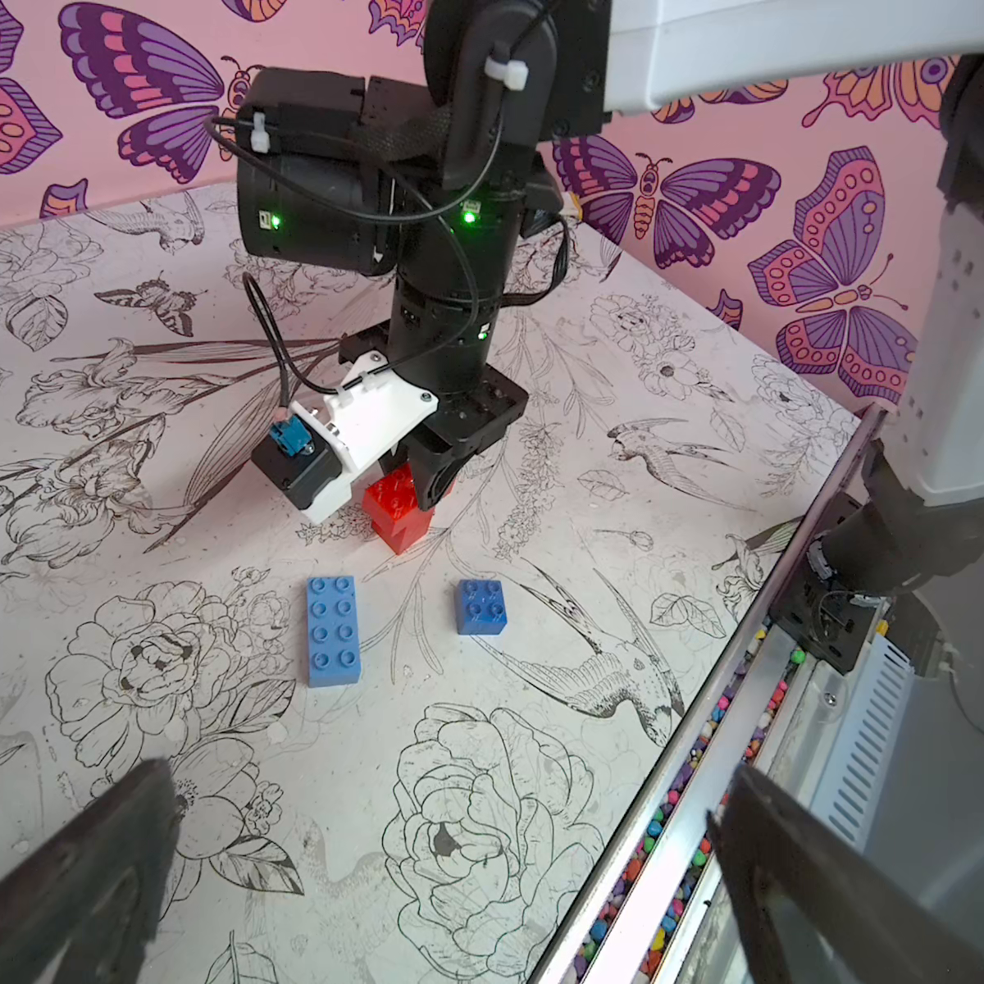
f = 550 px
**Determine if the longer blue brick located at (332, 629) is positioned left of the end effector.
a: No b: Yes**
b

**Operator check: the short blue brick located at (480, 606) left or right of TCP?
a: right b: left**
a

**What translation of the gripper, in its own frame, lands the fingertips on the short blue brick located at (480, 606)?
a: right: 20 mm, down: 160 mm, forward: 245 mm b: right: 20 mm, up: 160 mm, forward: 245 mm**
a

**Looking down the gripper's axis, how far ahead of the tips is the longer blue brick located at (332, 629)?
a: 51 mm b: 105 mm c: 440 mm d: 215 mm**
d

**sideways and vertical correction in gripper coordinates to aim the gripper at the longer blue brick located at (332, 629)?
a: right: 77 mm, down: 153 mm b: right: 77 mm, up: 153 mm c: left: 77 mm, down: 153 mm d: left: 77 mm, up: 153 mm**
c

